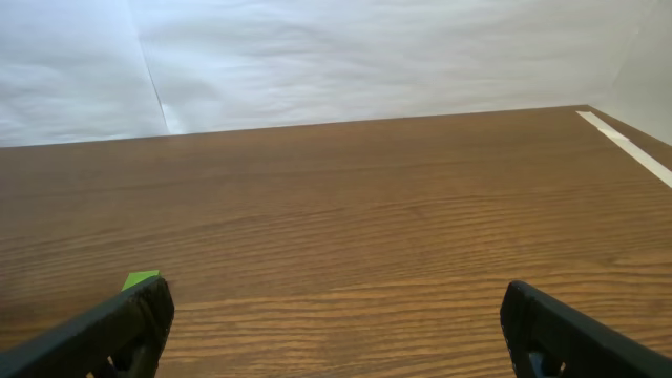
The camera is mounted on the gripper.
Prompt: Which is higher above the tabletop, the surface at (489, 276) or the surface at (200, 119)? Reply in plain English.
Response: The surface at (200, 119) is higher.

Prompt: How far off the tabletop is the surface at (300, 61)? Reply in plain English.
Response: It's 10.9 cm up.

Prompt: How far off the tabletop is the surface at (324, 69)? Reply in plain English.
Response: Its height is 9.4 cm.

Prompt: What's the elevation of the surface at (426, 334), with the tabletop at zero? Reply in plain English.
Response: Its height is 0.0 cm.

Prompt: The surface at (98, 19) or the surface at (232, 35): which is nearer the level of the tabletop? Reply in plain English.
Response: It's the surface at (232, 35).

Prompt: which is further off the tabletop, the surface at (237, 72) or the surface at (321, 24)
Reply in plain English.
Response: The surface at (321, 24) is higher.

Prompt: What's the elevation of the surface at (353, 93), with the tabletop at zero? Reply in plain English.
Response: It's 5.0 cm up.

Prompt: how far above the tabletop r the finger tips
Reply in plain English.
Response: The drop is 17.6 cm.

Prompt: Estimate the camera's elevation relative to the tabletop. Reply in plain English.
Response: The camera is at 25.5 cm.

